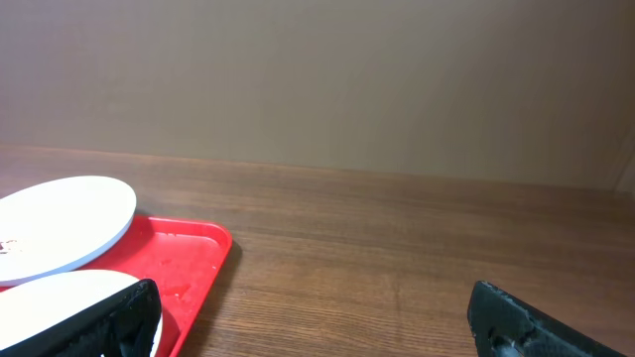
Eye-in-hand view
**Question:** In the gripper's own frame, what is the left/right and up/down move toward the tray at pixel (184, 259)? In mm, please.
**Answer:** Move 152 mm to the left and 169 mm down.

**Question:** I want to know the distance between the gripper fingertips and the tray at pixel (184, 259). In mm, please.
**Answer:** Around 320 mm, I'd say.

